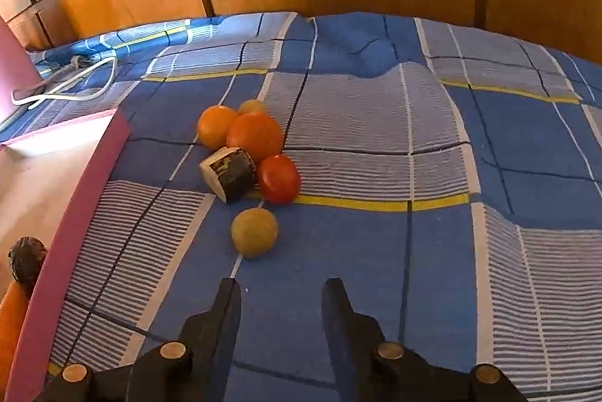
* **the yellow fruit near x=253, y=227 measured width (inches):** 1
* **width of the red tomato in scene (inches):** 1
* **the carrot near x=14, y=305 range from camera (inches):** 6
